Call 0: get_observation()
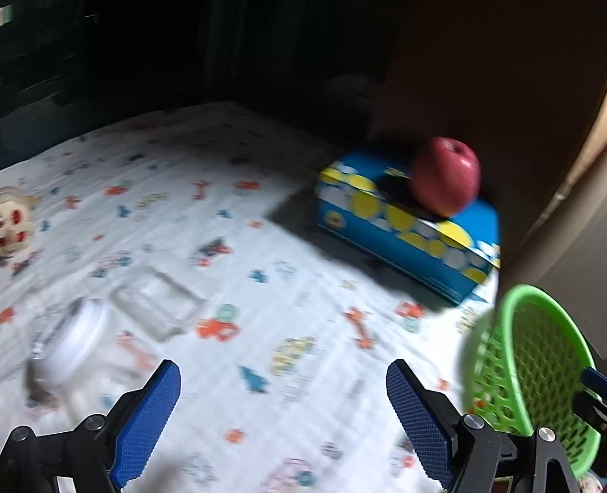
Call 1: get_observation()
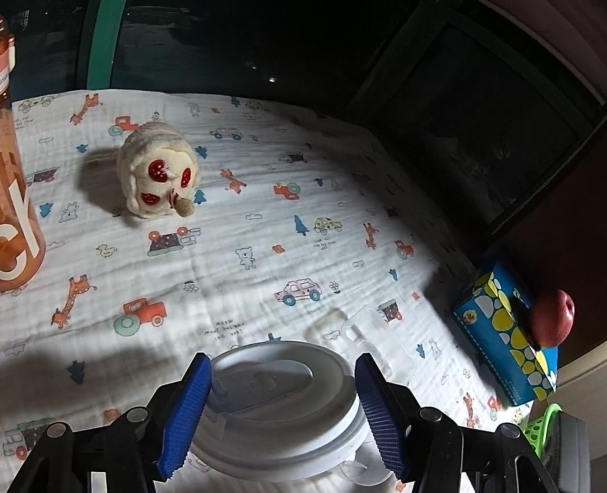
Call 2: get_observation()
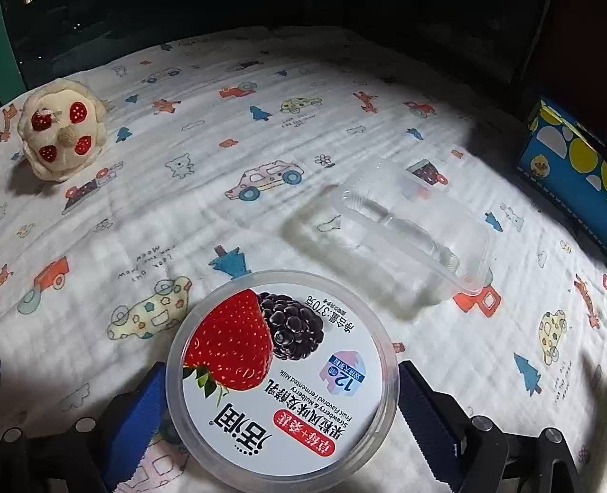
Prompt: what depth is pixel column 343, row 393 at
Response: 9.2 centimeters

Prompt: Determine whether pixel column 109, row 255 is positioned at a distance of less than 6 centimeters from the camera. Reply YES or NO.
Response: NO

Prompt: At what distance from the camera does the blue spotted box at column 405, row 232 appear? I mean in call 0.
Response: 30.6 centimeters

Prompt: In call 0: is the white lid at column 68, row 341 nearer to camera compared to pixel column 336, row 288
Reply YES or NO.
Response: YES

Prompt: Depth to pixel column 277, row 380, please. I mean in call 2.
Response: 9.2 centimeters

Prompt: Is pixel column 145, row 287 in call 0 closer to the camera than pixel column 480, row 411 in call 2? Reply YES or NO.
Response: NO

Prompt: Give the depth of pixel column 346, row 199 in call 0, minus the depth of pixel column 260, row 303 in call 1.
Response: 6.0 centimeters

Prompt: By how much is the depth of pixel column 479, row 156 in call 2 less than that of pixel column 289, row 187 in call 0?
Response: 19.5 centimeters

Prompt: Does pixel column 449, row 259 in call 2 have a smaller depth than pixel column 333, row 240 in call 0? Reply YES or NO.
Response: YES

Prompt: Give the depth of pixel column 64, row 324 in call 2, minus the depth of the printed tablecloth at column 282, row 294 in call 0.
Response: -18.3 centimeters

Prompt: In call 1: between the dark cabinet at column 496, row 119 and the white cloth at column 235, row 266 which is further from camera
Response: the dark cabinet

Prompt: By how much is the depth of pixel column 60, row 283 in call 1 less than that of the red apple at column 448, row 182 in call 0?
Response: 8.3 centimeters

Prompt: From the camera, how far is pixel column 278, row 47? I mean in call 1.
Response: 43.2 centimeters

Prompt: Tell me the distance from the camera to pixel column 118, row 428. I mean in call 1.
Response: 5.5 centimeters

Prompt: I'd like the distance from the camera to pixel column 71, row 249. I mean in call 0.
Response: 27.7 centimeters

